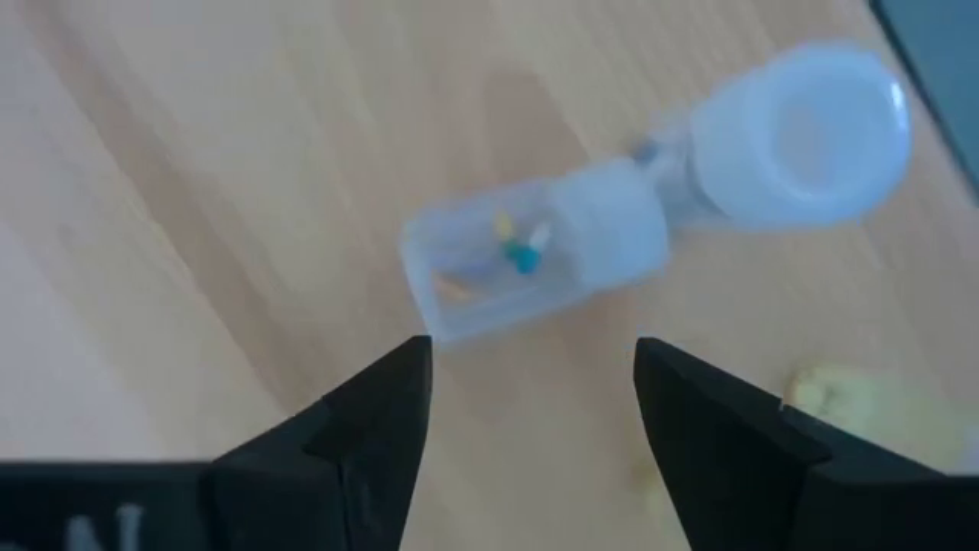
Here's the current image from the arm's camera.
Q: What left-right and up-down translation of the end effector aligns it with the bottle at [783, 158], leaving depth alone?
A: Slide 4.5 centimeters right and 4.4 centimeters up.
